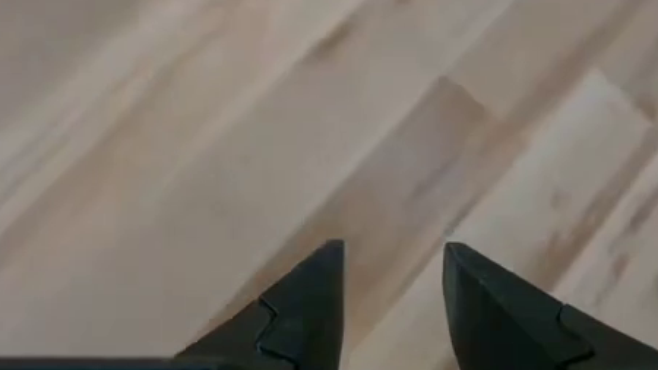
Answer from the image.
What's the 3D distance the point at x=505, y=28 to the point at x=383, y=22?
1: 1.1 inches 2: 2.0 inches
2
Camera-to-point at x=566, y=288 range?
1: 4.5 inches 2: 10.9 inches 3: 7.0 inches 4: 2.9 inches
3
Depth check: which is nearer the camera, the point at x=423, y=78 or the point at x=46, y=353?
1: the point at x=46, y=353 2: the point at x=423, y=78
1
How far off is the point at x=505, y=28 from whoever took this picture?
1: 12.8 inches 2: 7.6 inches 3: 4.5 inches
2
